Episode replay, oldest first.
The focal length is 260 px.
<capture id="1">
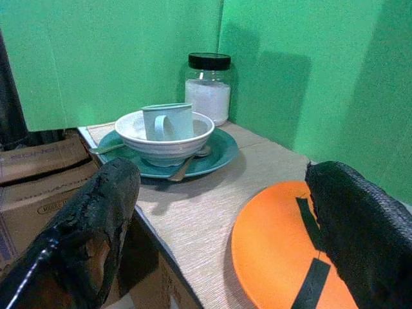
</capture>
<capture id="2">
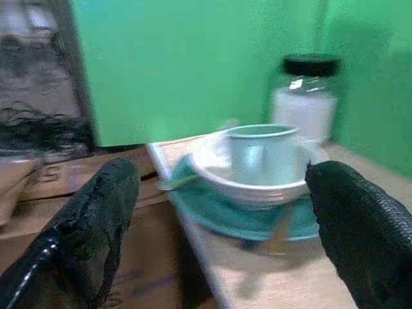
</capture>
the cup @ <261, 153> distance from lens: 26.1 cm
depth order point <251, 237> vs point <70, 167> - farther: point <70, 167>
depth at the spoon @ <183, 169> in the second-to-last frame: 36.1 cm
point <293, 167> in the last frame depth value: 28.9 cm
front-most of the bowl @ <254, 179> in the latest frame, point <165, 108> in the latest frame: the bowl @ <254, 179> in the latest frame
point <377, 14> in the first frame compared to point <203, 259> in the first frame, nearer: point <203, 259> in the first frame
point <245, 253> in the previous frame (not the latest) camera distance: 26.1 cm
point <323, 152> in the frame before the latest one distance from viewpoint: 46.4 cm
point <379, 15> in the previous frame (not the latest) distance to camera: 35.7 cm
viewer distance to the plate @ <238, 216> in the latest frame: 28.7 cm
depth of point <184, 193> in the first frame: 36.6 cm
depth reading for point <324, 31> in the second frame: 49.5 cm
